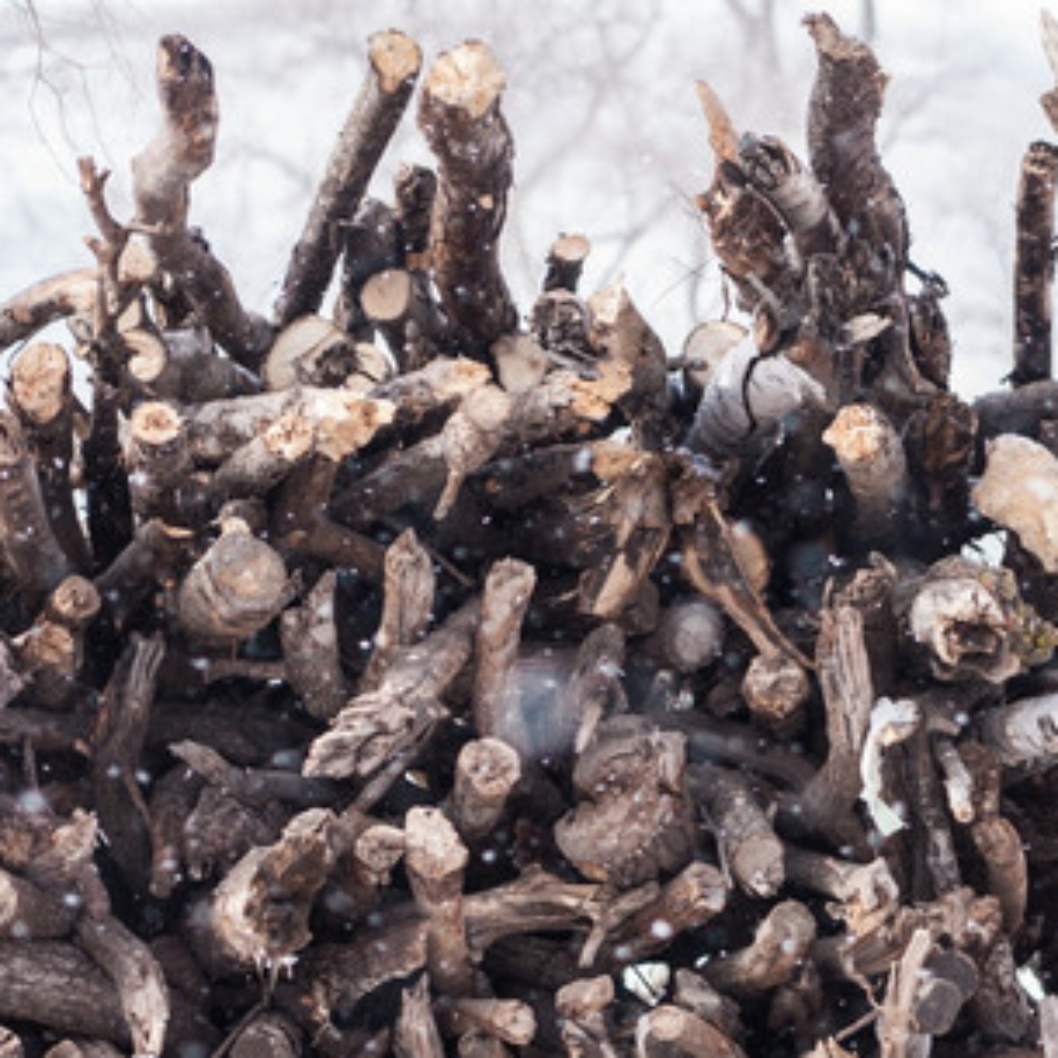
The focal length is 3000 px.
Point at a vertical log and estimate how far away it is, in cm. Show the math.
Pixel: (470, 192)
Edges: (463, 46), (476, 352)
Apparent size = √((476 − 463)² + (352 − 46)²) = 306 px
Physical size ≈ 35.3 cm
Depth = focal length × physical size / apparent size = 3000 × 35.3 / 306 = 346.1 cm
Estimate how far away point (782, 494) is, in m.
3.565
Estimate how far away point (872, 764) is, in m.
3.428
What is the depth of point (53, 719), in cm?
335.7
